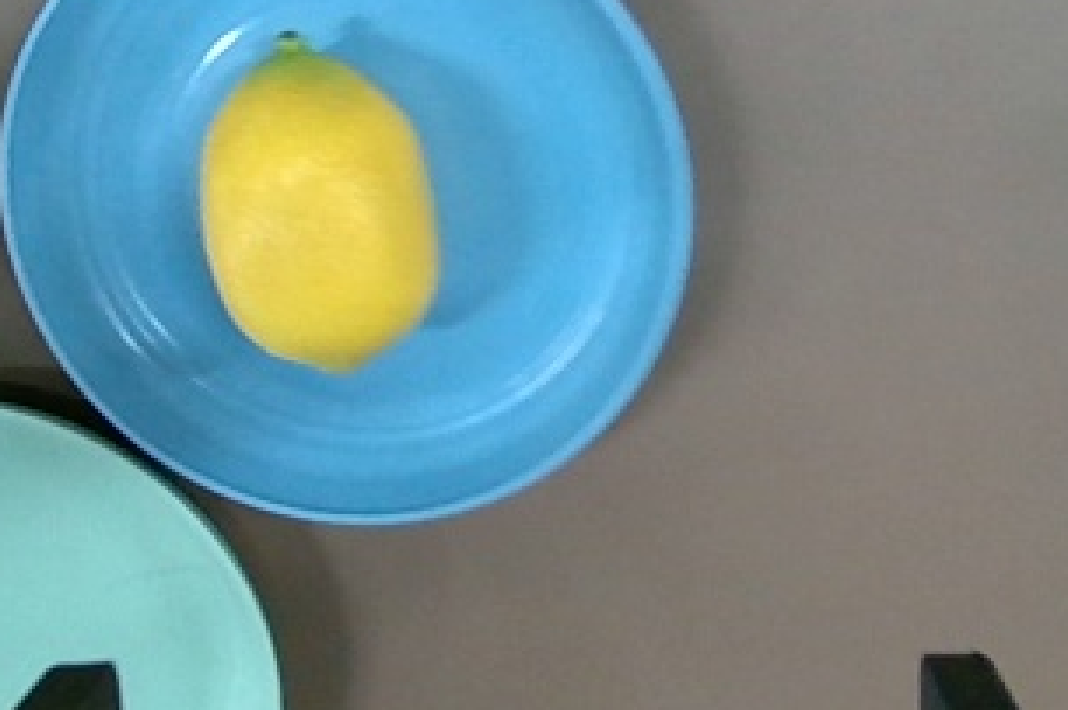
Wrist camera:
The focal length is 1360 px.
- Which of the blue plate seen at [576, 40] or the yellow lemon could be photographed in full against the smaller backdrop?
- The yellow lemon.
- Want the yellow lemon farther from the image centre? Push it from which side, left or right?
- Right.
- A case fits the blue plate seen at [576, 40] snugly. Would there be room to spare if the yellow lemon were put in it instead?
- Yes.
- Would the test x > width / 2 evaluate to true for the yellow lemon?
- No.
